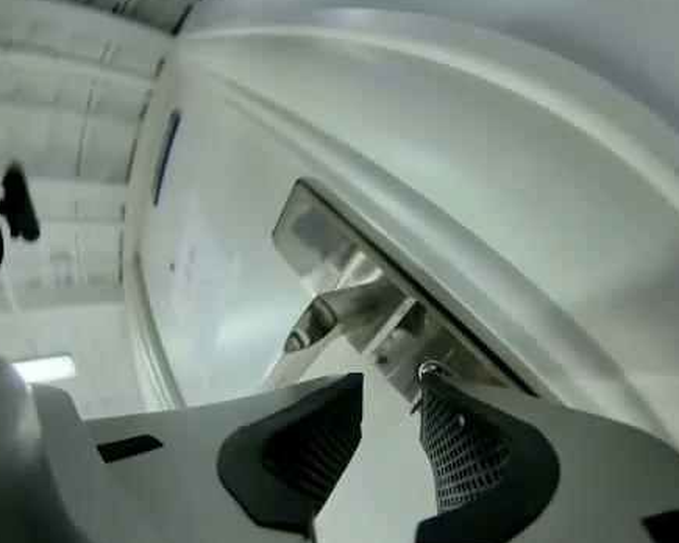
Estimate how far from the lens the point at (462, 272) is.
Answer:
Approximately 104 millimeters.
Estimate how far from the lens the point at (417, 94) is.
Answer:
Approximately 96 millimeters.
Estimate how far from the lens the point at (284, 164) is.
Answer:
Approximately 235 millimeters.
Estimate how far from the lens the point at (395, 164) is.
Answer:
Approximately 117 millimeters.
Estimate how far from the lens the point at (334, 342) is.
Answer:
Approximately 208 millimeters.
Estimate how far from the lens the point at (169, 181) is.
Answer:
Approximately 561 millimeters.
